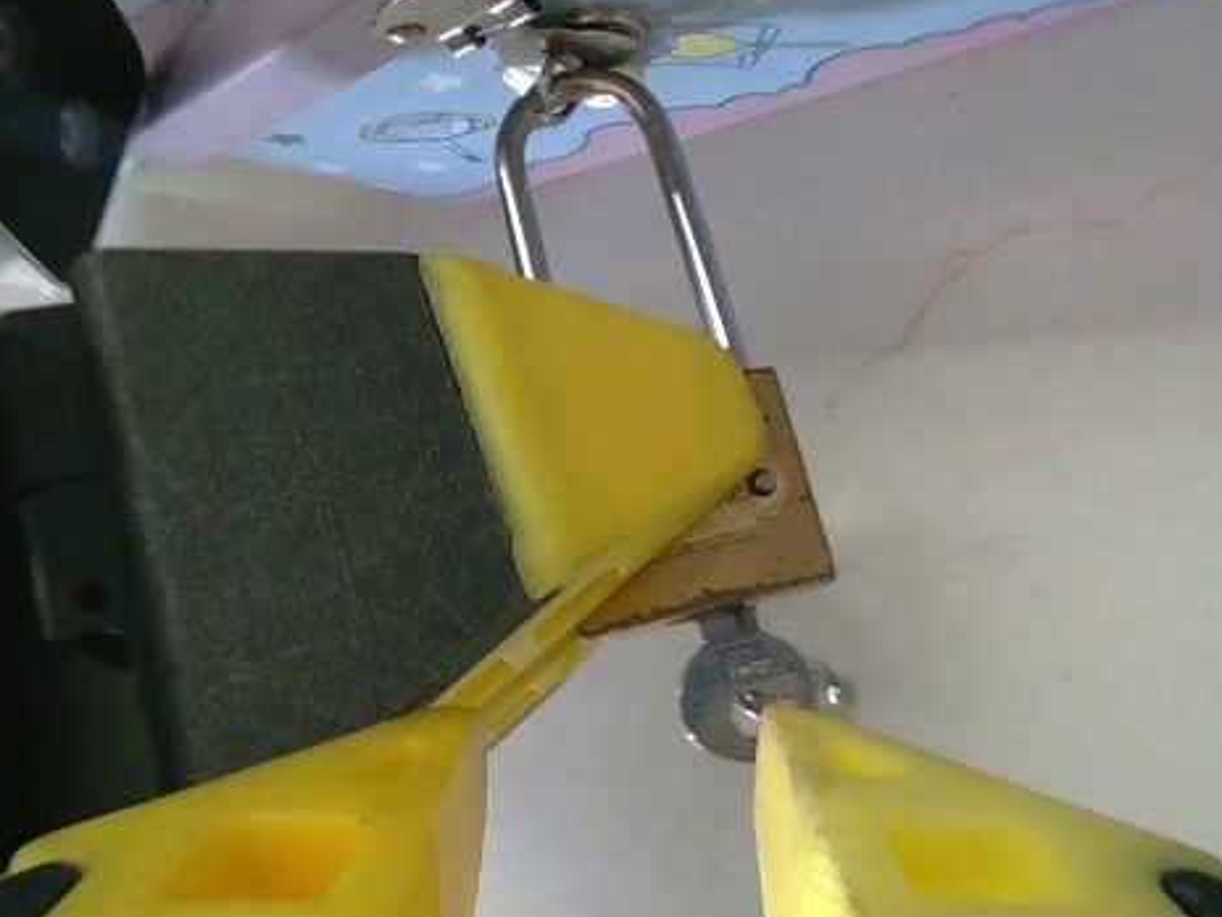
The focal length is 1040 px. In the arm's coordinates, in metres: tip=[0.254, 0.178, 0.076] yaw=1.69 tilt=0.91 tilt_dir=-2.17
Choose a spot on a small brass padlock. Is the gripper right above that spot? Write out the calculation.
Small brass padlock: at (783, 520)
Going straight down, the gripper lands at: (956, 660)
Offset right in the image ≈ 0.002 m
Offset up in the image ≈ 0.021 m
Image right, in the arm's axes = (cos(yaw), sin(yaw)) = (cos(1.69), sin(1.69)) = (-0.119, 0.993)
Image up, in the arm's axes = (-sin(yaw), cos(yaw)) = (-0.993, -0.119)
Move = offset right × image right + offset up × image up = 0.002 × (-0.119, 0.993) + 0.021 × (-0.993, -0.119) = (-0.021, -0.001) m
New position = tip + move = (0.254, 0.178) + (-0.021, -0.001) = (0.233, 0.177) m
Distance to move = √((-0.021)² + (-0.001)²) = 0.021 m
Lined up (within 0.02 m)? 0.021 ≥ 0.02, so no
